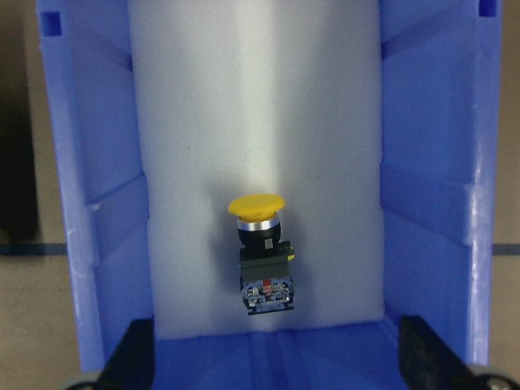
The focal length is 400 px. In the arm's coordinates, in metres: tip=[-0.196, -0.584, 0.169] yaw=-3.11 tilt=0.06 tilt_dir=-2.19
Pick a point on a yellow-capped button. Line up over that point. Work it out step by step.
Yellow-capped button: at (260, 252)
Going straight down, the gripper lands at: (257, 260)
Gap right in the picture ≈ 0.002 m
Gap up in the picture ≈ 0.004 m
Picture right, in the arm's axes = (cos(yaw), sin(yaw)) = (cos(-3.11), sin(-3.11)) = (-1.000, -0.032)
Picture up, in the arm's axes = (-sin(yaw), cos(yaw)) = (0.032, -1.000)
Move = gap right · picture right + gap up · picture up = 0.002 · (-1.000, -0.032) + 0.004 · (0.032, -1.000) = (-0.002, -0.004) m
Goal = tip + move = (-0.196, -0.584) + (-0.002, -0.004) = (-0.198, -0.588) m
Distance to move = √((-0.002)² + (-0.004)²) = 0.004 m
Lined up before moving (within 0.02 m)? 0.004 < 0.02, so yes
